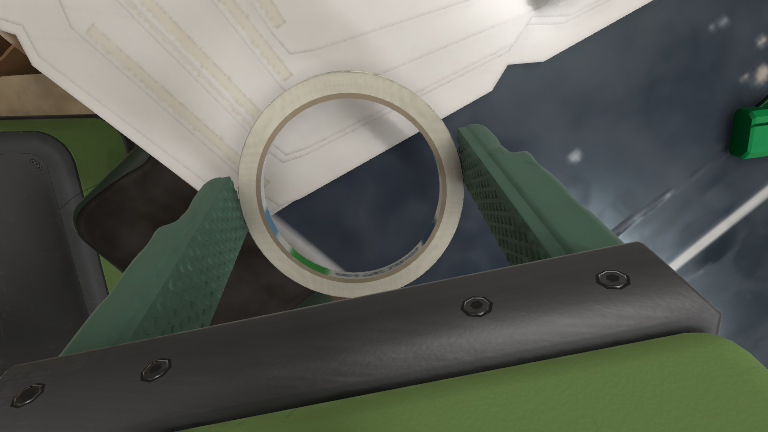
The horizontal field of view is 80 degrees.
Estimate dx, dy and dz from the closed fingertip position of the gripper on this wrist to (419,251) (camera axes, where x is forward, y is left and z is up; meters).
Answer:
(0.009, -0.029, -0.030)

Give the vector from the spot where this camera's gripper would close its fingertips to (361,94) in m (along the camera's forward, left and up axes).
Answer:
(-0.015, -0.006, 0.030)

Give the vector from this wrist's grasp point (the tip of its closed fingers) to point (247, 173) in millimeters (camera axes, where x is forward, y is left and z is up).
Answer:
(-7, 39, 2)

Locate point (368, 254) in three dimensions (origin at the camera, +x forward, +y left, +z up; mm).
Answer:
(258, 9, -22)

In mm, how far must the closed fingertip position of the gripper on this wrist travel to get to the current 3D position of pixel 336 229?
72

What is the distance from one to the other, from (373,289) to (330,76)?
9.0 cm

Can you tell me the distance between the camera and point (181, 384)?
67 millimetres

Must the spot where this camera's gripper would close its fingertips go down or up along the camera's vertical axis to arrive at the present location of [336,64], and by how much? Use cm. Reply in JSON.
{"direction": "up", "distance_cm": 5.8}

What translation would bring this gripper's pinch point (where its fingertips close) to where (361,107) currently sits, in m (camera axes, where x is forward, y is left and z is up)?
(0.043, -0.003, 0.039)

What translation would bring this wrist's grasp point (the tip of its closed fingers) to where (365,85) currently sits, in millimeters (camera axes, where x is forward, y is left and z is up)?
(-16, -7, 33)

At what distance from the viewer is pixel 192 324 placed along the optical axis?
0.410 feet

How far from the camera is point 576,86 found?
23.1cm

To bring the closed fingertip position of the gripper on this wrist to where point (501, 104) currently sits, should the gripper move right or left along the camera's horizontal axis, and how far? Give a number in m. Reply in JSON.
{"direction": "right", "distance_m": 0.074}

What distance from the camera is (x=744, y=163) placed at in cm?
24.9

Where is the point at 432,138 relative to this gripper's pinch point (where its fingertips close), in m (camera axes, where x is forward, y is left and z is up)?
(-0.008, -0.033, 0.015)

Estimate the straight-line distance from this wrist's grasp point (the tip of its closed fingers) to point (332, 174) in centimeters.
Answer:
5.7

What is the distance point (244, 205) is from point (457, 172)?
0.09 meters

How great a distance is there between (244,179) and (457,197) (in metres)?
0.09

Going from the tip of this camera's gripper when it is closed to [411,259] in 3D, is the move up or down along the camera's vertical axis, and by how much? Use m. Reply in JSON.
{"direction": "down", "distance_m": 0.034}

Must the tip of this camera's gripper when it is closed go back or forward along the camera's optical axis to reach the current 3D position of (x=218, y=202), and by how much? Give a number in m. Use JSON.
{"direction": "back", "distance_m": 0.022}
